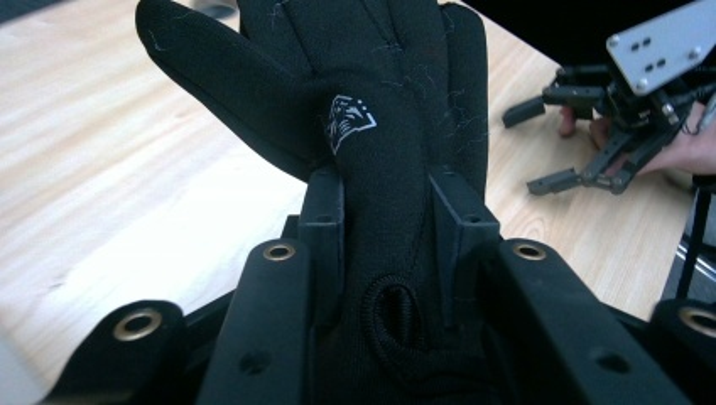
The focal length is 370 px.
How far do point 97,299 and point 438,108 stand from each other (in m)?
0.253

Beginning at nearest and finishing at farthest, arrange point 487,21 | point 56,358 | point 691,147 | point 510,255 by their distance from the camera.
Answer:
point 510,255 < point 56,358 < point 691,147 < point 487,21

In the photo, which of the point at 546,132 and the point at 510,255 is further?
the point at 546,132

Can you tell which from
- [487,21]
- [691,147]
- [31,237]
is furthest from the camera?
[487,21]

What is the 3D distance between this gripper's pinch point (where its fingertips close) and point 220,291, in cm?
19.2

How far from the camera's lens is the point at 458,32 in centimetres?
14.1

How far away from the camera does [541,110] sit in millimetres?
359

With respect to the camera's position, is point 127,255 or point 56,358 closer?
point 56,358

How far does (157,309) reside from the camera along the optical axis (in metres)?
0.062

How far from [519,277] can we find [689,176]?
0.466 m

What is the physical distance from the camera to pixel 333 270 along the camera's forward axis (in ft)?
0.273

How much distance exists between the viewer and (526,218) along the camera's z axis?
0.333 meters

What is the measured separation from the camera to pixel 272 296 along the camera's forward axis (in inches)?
2.46

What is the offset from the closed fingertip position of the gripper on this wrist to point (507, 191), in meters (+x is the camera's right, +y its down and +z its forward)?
(0.130, -0.013, 0.232)

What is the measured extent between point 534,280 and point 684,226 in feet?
1.375

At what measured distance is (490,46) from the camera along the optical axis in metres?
0.444

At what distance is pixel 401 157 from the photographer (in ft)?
0.330

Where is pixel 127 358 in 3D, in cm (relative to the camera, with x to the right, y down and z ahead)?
(-3.3, 2.2, 5.2)

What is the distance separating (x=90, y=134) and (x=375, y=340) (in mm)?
323

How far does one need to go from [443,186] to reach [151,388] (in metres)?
0.077

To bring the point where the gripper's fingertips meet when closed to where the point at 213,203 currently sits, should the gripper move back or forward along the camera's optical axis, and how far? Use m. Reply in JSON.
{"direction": "forward", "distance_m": 0.177}

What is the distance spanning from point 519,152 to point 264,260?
0.355m

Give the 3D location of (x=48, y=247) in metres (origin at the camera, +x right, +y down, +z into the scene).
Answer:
(-0.216, 0.031, 0.253)

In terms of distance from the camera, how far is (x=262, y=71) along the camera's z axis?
11.7cm

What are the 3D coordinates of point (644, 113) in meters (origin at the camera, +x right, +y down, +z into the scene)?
(0.229, -0.071, 0.291)

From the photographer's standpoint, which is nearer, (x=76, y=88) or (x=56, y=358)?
(x=56, y=358)

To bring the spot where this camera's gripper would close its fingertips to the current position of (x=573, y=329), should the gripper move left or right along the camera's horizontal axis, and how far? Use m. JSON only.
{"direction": "right", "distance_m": 0.023}
